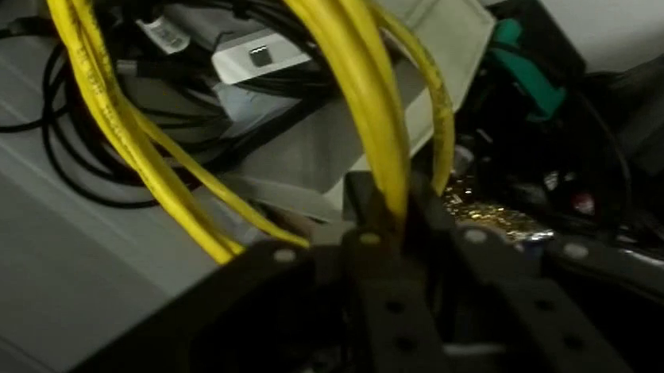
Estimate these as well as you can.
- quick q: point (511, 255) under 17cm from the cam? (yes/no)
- yes
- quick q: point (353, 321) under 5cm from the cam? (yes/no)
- no
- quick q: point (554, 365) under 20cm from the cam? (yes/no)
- yes
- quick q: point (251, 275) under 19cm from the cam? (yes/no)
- yes
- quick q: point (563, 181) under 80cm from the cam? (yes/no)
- yes
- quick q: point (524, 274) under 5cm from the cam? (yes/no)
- no
